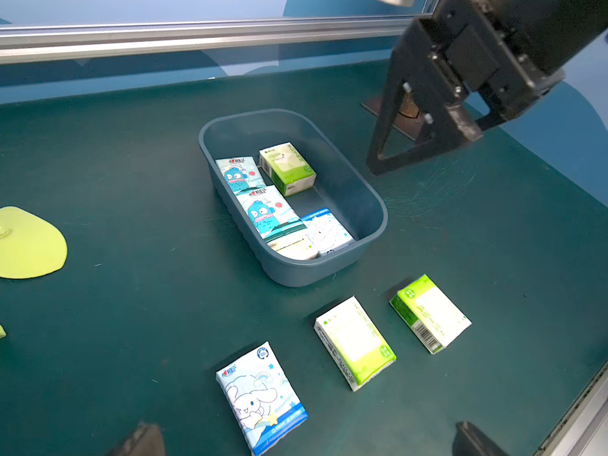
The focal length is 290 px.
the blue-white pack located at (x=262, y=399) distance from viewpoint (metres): 0.244
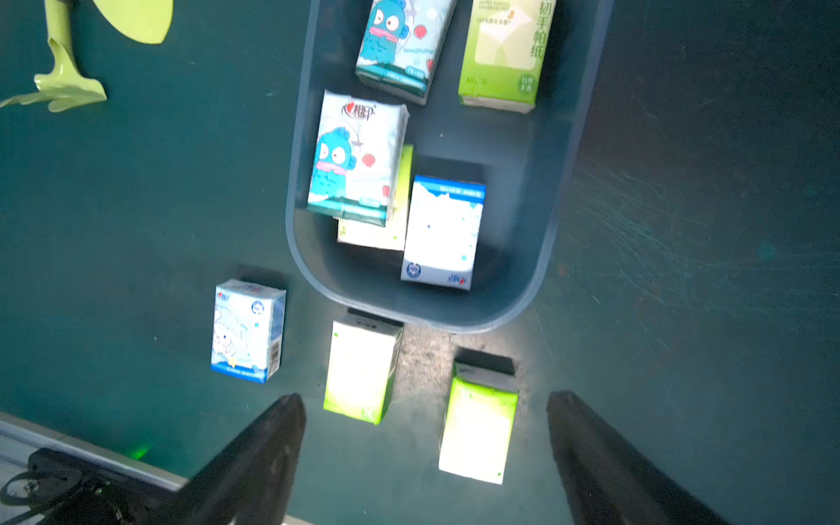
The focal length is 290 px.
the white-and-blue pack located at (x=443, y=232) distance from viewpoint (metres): 0.218
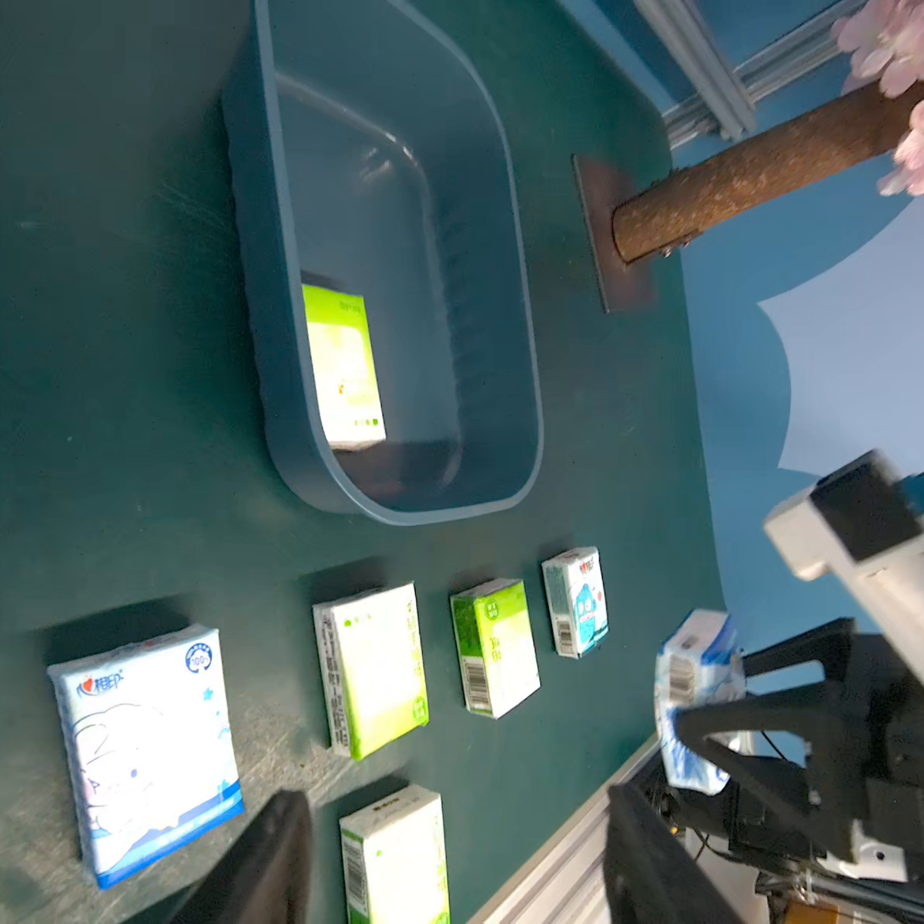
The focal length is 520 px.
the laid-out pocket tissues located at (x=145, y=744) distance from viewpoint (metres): 0.185
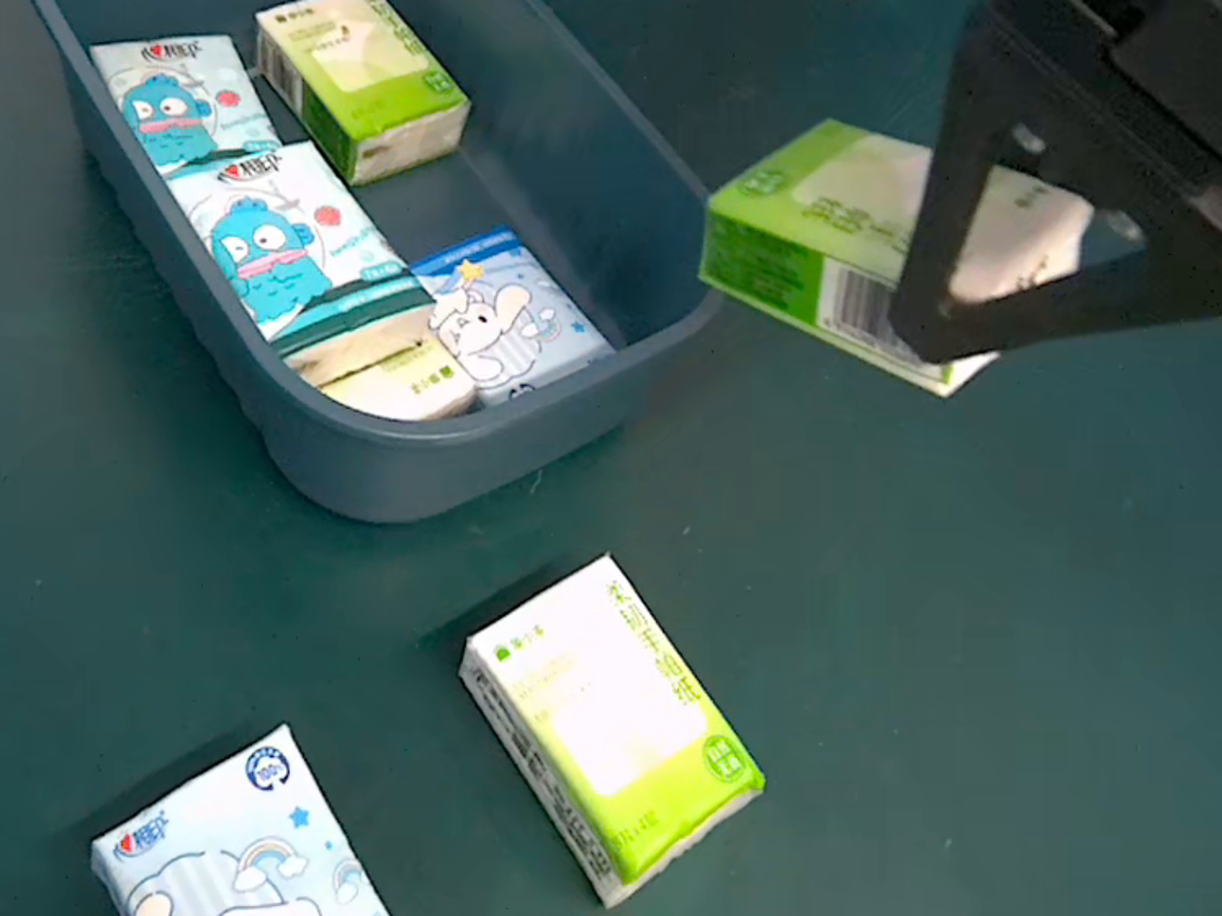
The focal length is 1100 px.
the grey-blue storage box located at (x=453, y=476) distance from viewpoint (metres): 0.314
